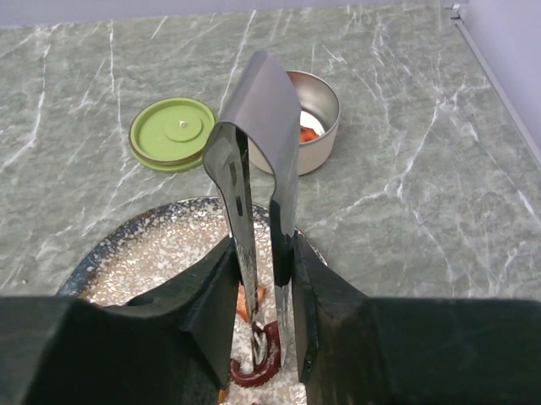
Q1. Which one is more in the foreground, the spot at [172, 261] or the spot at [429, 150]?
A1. spot at [172, 261]

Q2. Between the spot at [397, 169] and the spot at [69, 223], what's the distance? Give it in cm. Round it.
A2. 38

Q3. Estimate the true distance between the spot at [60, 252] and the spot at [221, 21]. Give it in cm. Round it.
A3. 43

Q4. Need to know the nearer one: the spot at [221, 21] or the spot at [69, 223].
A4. spot at [69, 223]

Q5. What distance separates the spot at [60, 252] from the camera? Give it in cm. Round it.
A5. 35

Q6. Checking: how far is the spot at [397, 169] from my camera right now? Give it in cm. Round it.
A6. 40

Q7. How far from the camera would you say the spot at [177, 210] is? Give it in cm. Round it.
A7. 36

